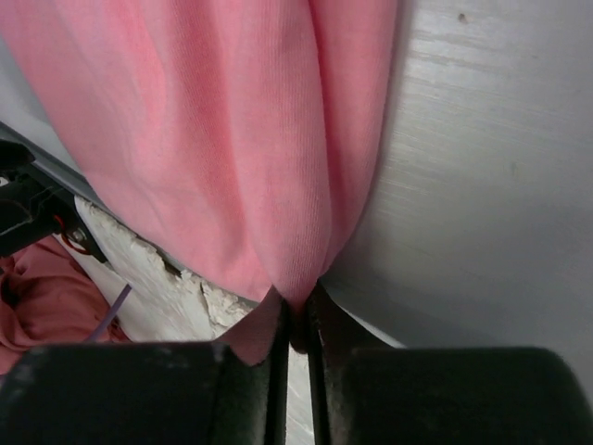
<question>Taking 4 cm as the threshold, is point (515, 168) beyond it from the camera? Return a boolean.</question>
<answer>True</answer>
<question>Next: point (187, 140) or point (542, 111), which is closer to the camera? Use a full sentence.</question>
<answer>Checking point (187, 140) against point (542, 111), the one with less depth is point (542, 111).</answer>
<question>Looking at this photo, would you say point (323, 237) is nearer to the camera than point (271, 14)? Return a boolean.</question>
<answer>False</answer>
